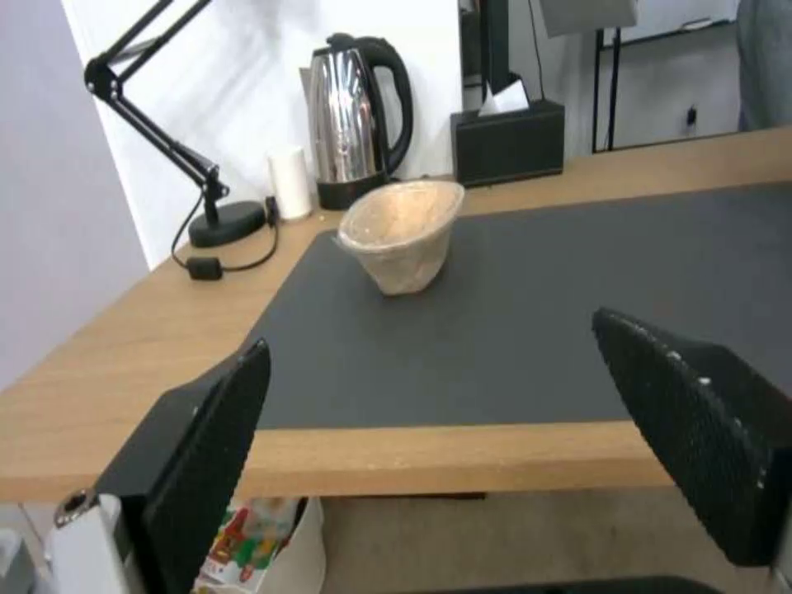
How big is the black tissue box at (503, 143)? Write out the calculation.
Actual size ≈ 20.5 cm
Edge pixels: (452, 151), (563, 135)
Apparent size = √((563 - 452)² + (151 - 135)²) = 112 px
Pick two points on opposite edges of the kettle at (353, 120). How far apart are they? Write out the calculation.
Actual size ≈ 19.9 cm
Edge pixels: (310, 123), (412, 117)
Apparent size = √((412 - 310)² + (123 - 117)²) = 102 px
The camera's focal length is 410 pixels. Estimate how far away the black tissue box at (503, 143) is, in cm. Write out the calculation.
Depth = focal length · actual size / apparent size = 410 · 20.5 / 112 = 75.0 cm
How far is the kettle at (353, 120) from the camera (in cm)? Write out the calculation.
Depth = focal length · actual size / apparent size = 410 · 19.9 / 102 = 80.0 cm
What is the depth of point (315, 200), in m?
0.850
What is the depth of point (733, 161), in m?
0.676
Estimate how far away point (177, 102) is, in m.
0.907
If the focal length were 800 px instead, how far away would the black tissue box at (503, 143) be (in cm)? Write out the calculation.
Depth = focal length · actual size / apparent size = 800 · 20.5 / 112 = 146.4 cm
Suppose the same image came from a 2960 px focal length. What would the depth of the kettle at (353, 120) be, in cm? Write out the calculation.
Depth = focal length · actual size / apparent size = 2960 · 19.9 / 102 = 577.5 cm
